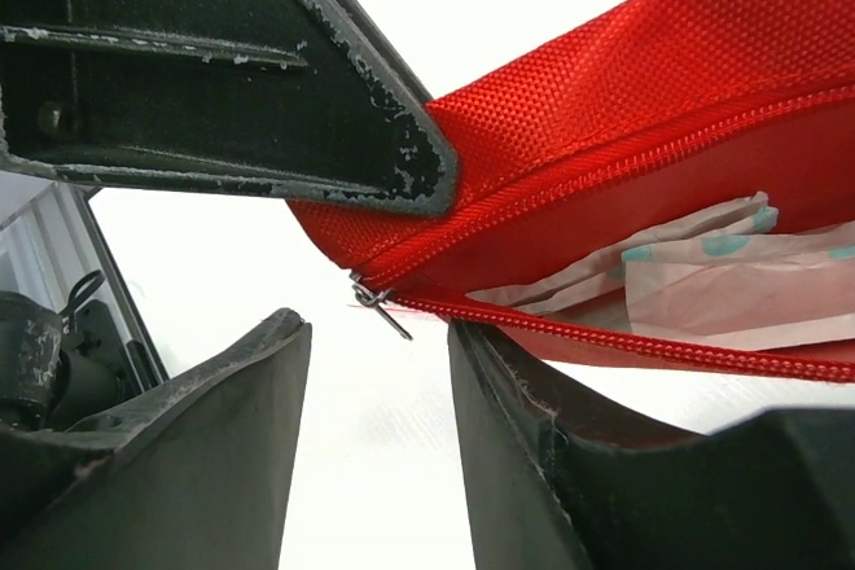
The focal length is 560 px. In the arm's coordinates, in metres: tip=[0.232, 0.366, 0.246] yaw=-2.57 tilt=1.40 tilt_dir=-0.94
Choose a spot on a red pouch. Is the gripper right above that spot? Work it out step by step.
Red pouch: at (748, 84)
Where the gripper would land: (377, 324)
Gap right in the image ≈ 0.082 m
Gap up in the image ≈ 0.010 m
Image right, in the arm's axes = (cos(yaw), sin(yaw)) = (cos(-2.57), sin(-2.57)) = (-0.841, -0.541)
Image up, in the arm's axes = (-sin(yaw), cos(yaw)) = (0.541, -0.841)
Move = gap right × image right + gap up × image up = 0.082 × (-0.841, -0.541) + 0.010 × (0.541, -0.841) = (-0.064, -0.053) m
New position = tip + move = (0.232, 0.366) + (-0.064, -0.053) = (0.168, 0.313) m
Length of the move = √((-0.064)² + (-0.053)²) = 0.083 m
Lined up (within 0.02 m)? 0.083 ≥ 0.02, so no
